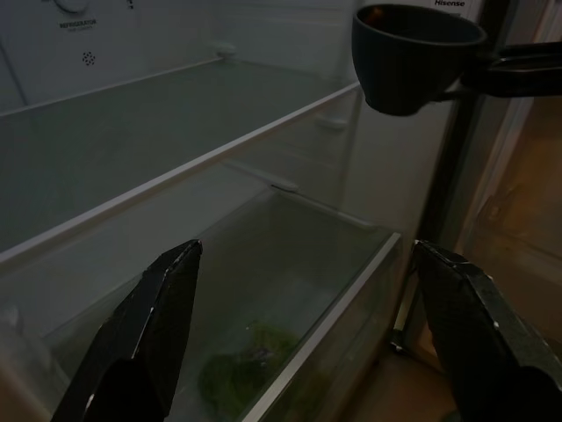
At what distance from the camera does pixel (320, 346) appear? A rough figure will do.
41 cm or so.
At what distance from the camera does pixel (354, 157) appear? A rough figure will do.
54 cm or so.
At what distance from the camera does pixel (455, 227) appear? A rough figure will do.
49 cm or so.
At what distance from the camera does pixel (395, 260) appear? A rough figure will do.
57 cm or so.
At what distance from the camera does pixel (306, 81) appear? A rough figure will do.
49 cm or so.
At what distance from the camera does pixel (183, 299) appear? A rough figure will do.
9 cm or so.
